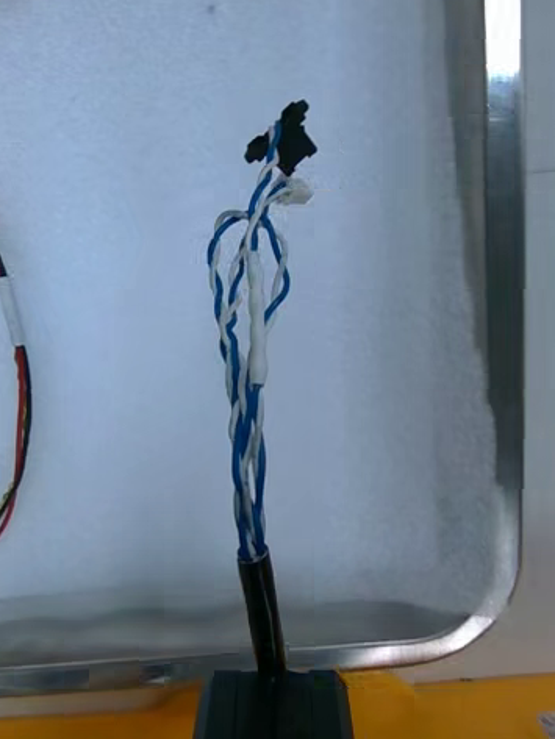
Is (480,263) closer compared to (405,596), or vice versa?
(480,263)

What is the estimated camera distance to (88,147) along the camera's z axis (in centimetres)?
20.6

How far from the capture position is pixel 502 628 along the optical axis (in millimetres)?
249

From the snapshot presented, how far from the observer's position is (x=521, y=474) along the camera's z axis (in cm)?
20.1

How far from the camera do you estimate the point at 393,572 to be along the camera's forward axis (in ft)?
0.773

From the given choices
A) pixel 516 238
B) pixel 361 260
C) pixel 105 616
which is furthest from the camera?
pixel 105 616

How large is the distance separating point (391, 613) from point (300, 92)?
0.608 ft

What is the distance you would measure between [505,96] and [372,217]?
5.4 cm

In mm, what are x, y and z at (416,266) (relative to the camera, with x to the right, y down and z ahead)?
(48, -36, 215)

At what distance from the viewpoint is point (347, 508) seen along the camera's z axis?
0.231 m

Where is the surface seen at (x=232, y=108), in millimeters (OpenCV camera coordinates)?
(-15, -86, 204)

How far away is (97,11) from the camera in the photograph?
198 millimetres

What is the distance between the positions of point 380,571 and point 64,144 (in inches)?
7.49

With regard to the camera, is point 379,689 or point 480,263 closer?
point 480,263

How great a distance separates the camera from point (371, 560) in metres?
0.235

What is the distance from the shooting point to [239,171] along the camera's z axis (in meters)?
0.208

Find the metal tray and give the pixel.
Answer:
[504, 203]

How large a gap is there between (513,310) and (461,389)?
42 mm
